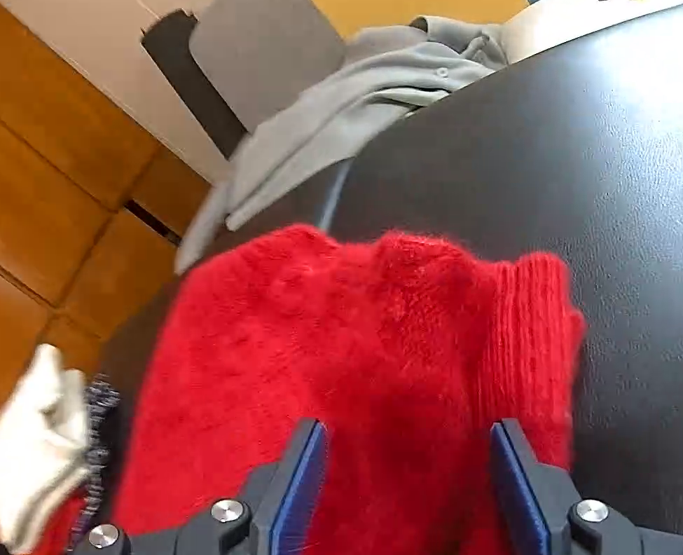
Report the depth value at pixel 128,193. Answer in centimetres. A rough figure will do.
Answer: That's 132 cm.
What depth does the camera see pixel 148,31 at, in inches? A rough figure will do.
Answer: I'd estimate 42 in.
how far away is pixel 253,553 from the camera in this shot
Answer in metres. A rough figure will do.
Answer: It's about 0.07 m away.
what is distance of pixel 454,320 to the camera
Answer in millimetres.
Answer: Around 138 mm.
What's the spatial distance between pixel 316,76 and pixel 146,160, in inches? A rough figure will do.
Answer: Roughly 31 in in a straight line.
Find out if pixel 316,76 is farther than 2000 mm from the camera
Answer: Nope
